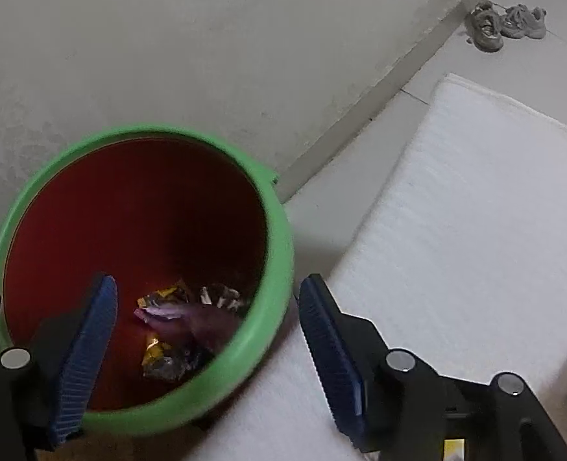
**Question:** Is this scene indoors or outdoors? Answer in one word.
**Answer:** Indoors

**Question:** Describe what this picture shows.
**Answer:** Two gripper fingers reach over a white surface beside a green-rimmed bin with a dark red inside and some crumpled wrappers in it, with shoes on the floor in the background.

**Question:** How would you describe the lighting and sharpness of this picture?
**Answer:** Dim lighting, slightly soft

**Question:** Say the depth of the surface at <435, 173>. Use metres. Leave out the unit.
**Answer:** 0.285

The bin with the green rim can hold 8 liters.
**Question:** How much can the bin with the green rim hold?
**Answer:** The bin with the green rim can hold 8 liters.

